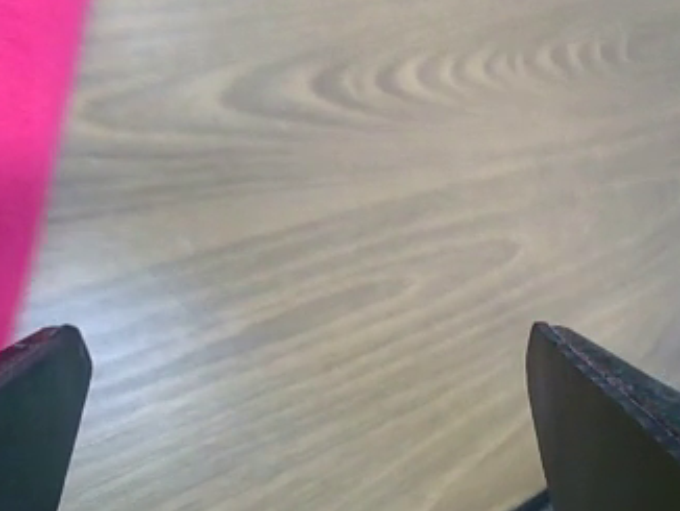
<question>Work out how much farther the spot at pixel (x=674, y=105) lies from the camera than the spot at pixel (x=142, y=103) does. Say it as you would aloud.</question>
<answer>Twenty-one centimetres</answer>
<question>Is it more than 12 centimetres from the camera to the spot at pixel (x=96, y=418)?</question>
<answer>Yes</answer>
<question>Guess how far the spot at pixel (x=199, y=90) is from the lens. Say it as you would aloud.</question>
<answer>Twenty-four centimetres</answer>
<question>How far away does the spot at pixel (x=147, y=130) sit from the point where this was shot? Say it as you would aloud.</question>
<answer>Twenty-three centimetres</answer>
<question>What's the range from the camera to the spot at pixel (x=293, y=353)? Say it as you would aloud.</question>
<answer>Twenty-seven centimetres</answer>
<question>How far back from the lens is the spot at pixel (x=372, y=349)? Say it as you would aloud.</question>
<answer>Twenty-nine centimetres</answer>
